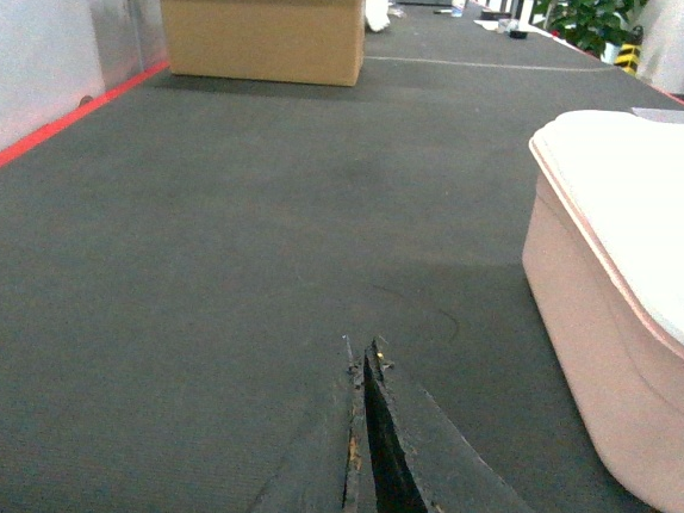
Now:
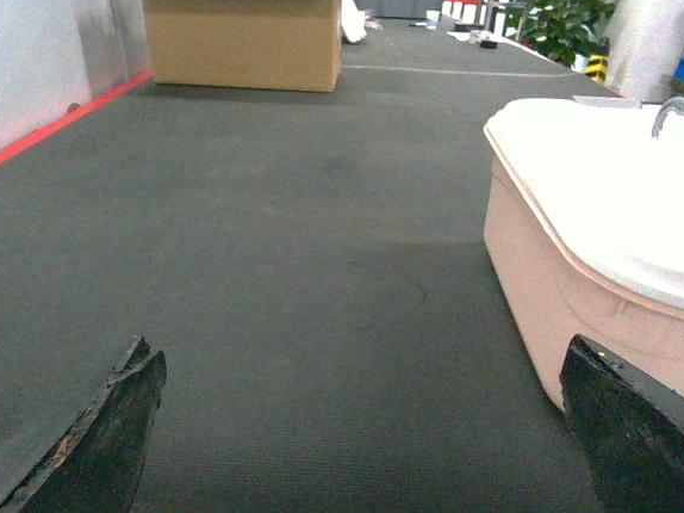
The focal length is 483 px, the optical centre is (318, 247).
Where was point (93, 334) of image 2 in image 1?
[94, 366]
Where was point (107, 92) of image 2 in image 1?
[121, 84]
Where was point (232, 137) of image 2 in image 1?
[250, 136]
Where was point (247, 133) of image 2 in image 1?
[265, 131]
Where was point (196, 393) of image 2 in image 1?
[204, 442]
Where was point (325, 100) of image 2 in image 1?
[347, 95]
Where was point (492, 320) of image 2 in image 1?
[533, 360]
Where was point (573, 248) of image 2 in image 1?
[654, 314]
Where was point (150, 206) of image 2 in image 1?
[161, 214]
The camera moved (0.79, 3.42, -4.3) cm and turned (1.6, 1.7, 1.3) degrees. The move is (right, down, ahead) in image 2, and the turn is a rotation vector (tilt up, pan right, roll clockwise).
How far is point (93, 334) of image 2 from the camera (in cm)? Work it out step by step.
Match in image 1: (94, 366)
Lens distortion: small
Without the rotation = (94, 366) rotated by (-1.6, -1.7, -1.3) degrees = (78, 388)
Shift in y = 388 - 334 = 54 px
Pixels from centre = 388 - 247 = 141 px
Depth = (focal length · move down - pixels from centre · move ahead) / shift = (483 · 3.42 - 141 · (-4.3)) / 54 = (1651.86 - (-606.3)) / 54 = 2258.16 / 54 = 41.8 cm
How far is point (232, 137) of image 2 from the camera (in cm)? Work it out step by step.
Match in image 1: (250, 136)
Lens distortion: small
Without the rotation = (250, 136) rotated by (-1.6, -1.7, -1.3) degrees = (233, 151)
Shift in y = 151 - 137 = 14 px
Pixels from centre = 151 - 247 = -96 px
Depth = (focal length · move down - pixels from centre · move ahead) / shift = (483 · 3.42 - (-96) · (-4.3)) / 14 = (1651.86 - 412.8) / 14 = 1239.06 / 14 = 88.5 cm
